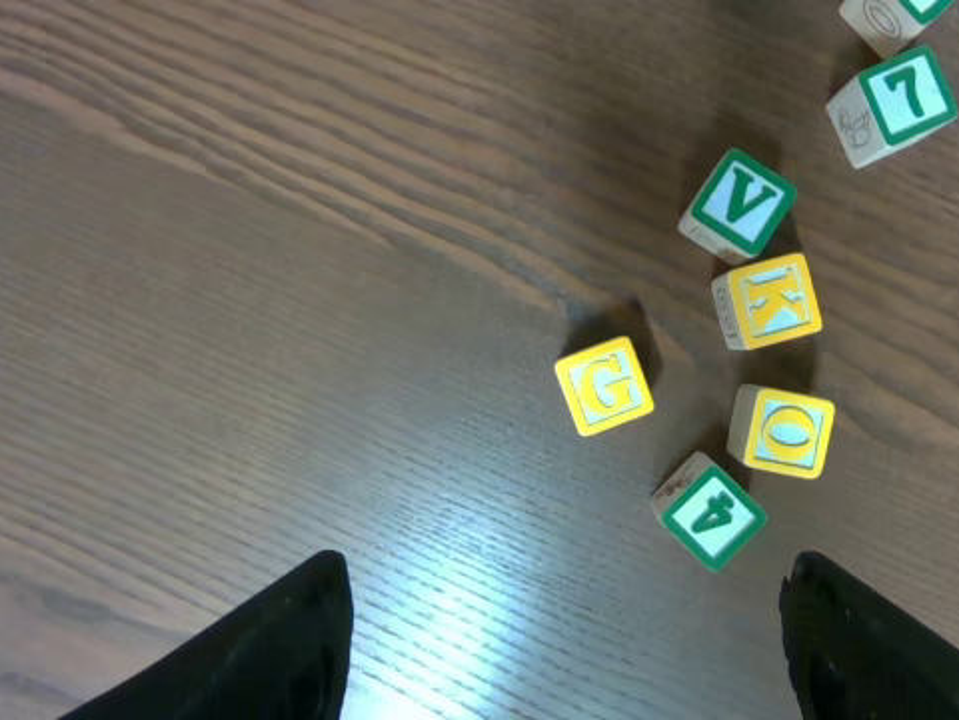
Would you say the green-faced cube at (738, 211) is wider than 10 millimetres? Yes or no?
Yes.

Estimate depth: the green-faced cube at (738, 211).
Looks like 238 millimetres.

